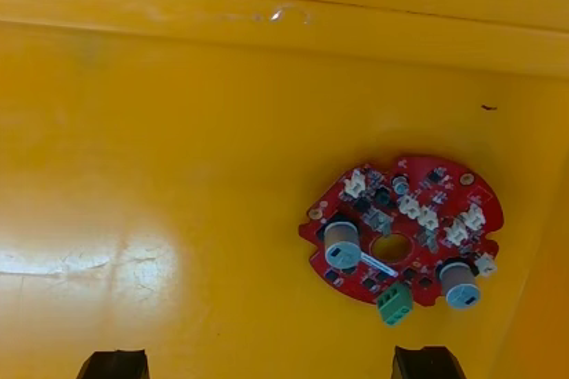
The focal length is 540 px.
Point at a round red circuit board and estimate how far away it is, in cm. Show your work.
Location: (449, 208)
Edges: (303, 224), (486, 233)
Size in pixels = sqrt((486 - 303)**2 + (233 - 224)**2) = 183 px
Actual size ~ 8.6 cm
Distance = focal length * actual size / size in pixels = 540 * 8.6 / 183 = 25.4 cm
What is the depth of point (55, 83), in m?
0.225
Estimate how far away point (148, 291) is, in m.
0.268
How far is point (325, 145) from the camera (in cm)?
24.4
